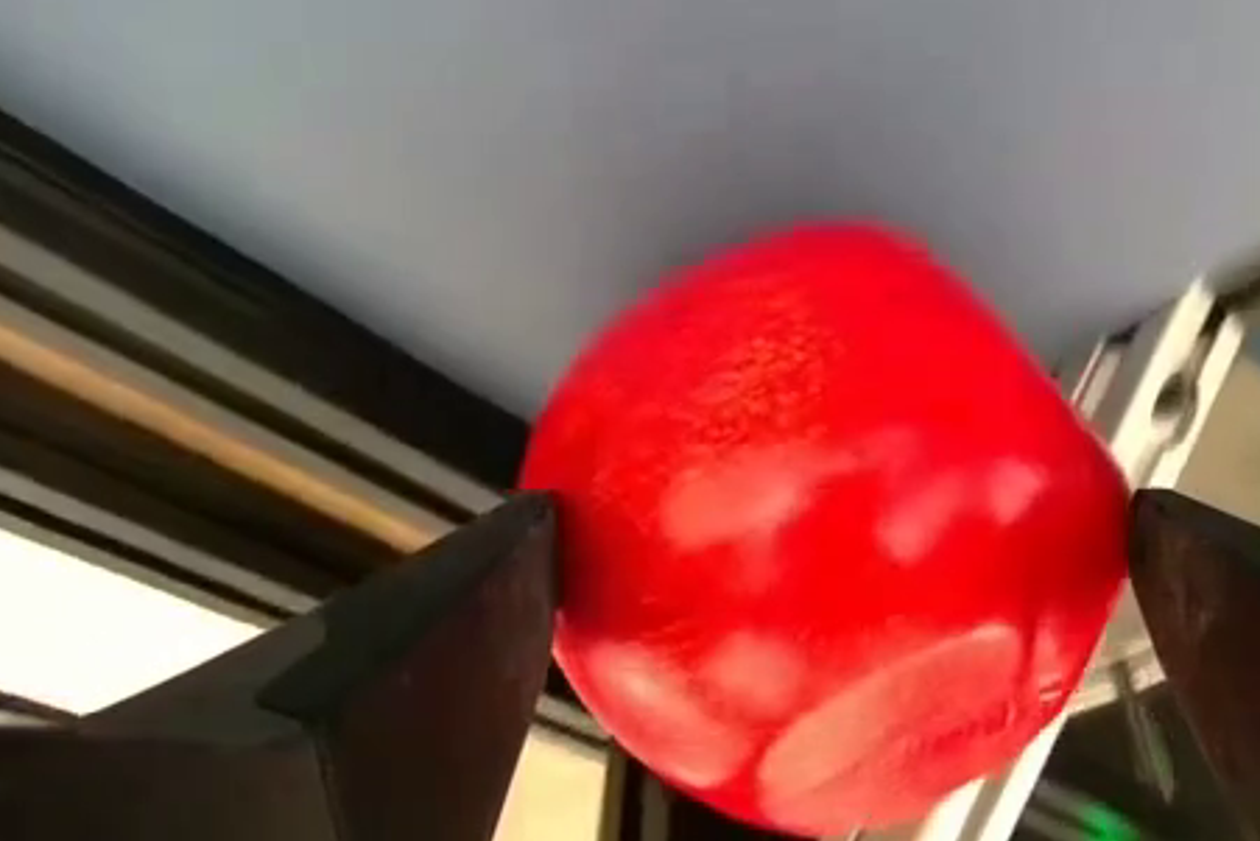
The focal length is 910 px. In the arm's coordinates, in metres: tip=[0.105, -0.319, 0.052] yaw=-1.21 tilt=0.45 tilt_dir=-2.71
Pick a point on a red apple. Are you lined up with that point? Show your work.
Red apple: at (817, 521)
Where the gripper would land: (839, 531)
Offset right in the picture ≈ -0.004 m
Offset up in the picture ≈ 0.014 m
Picture right, in the arm's axes = (cos(yaw), sin(yaw)) = (cos(-1.21), sin(-1.21)) = (0.353, -0.936)
Picture up, in the arm's axes = (-sin(yaw), cos(yaw)) = (0.936, 0.353)
Move = offset right · picture right + offset up · picture up = -0.004 · (0.353, -0.936) + 0.014 · (0.936, 0.353) = (0.012, 0.009) m
Target = tip + move = (0.105, -0.319) + (0.012, 0.009) = (0.117, -0.310) m
Length of the move = √(0.012² + 0.009²) = 0.015 m
Lined up (within 0.02 m)? 0.015 < 0.02, so yes
